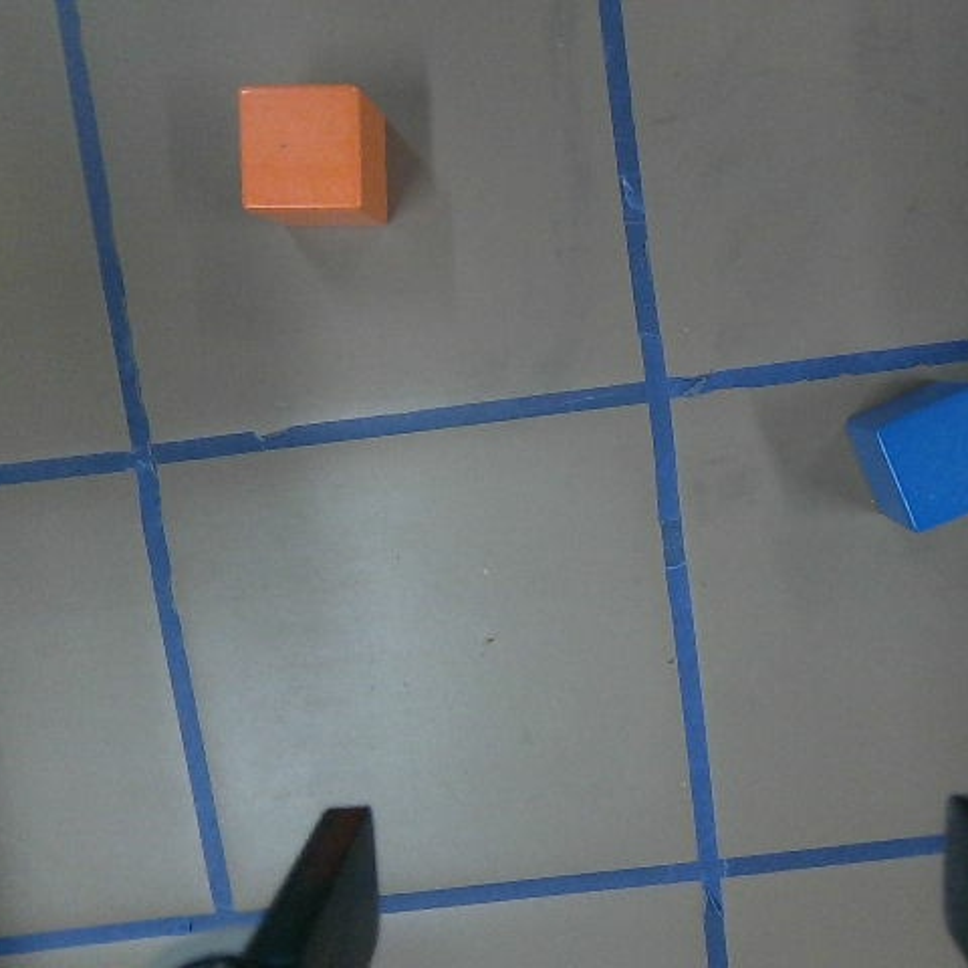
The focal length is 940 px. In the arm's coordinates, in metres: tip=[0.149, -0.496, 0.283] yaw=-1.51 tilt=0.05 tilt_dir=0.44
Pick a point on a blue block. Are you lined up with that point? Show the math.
Blue block: pixel (936, 458)
Going straight down, the gripper lands at: (624, 568)
Offset right in the image ~ 0.129 m
Offset up in the image ~ 0.051 m
Image right, in the arm's axes = (cos(yaw), sin(yaw)) = (cos(-1.51), sin(-1.51)) = (0.061, -0.998)
Image up, in the arm's axes = (-sin(yaw), cos(yaw)) = (0.998, 0.061)
Move = offset right * image right + offset up * image up = 0.129 * (0.061, -0.998) + 0.051 * (0.998, 0.061) = (0.059, -0.126) m
New position = tip + move = (0.149, -0.496) + (0.059, -0.126) = (0.208, -0.622) m
Length of the move = sqrt(0.059**2 + (-0.126)**2) = 0.139 m
Lined up (within 0.02 m)? 0.139 >= 0.02, so no
